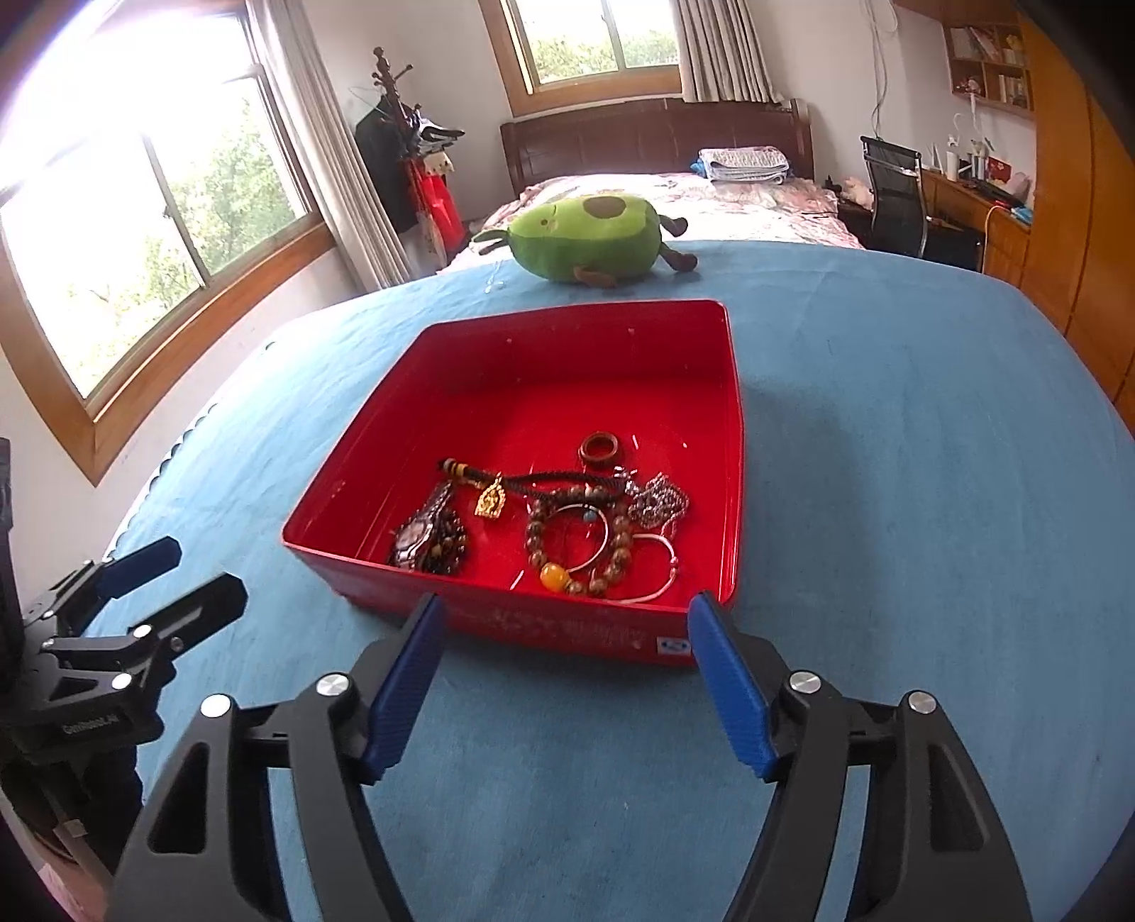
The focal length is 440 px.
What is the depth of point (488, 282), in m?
0.56
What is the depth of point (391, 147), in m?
1.62
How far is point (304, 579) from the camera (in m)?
0.28
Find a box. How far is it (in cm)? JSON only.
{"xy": [553, 397], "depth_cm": 35.2}
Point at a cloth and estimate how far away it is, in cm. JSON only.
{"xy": [923, 496], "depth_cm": 21.4}
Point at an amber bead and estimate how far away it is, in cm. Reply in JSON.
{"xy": [553, 576], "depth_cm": 22.4}
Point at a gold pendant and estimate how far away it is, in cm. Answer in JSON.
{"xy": [489, 503], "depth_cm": 28.0}
